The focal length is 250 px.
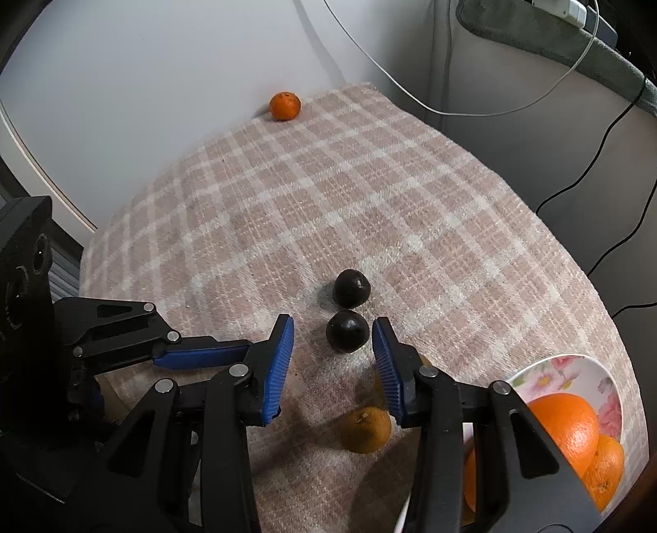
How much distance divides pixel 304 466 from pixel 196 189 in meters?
0.256

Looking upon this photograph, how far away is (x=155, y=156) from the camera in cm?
25.1

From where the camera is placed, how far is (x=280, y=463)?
0.355ft

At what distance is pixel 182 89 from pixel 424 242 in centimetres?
30.5

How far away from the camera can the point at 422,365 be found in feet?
0.262

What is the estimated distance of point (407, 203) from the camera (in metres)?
0.190

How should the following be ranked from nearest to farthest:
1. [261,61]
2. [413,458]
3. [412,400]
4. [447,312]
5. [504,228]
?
[412,400] → [413,458] → [447,312] → [504,228] → [261,61]

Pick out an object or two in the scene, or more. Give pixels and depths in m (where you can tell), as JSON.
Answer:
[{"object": "white floral plate", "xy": [575, 371]}, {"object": "smaller orange", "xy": [606, 468]}, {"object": "brownish round fruit", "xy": [366, 429], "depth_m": 0.103}]

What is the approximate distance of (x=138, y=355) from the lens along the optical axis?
0.099 metres

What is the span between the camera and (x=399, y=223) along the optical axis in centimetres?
18.2

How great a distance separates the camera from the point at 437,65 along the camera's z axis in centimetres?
31.3

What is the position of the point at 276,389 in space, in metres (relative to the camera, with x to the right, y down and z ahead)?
(-0.019, 0.047, 0.080)

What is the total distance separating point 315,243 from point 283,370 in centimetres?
10.5

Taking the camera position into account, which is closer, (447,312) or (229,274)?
(447,312)

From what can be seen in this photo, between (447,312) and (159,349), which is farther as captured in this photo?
(447,312)

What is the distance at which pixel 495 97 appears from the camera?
9.97 inches

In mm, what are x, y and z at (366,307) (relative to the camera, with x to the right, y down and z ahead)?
(22, 30, 155)

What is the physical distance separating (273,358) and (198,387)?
0.099 ft
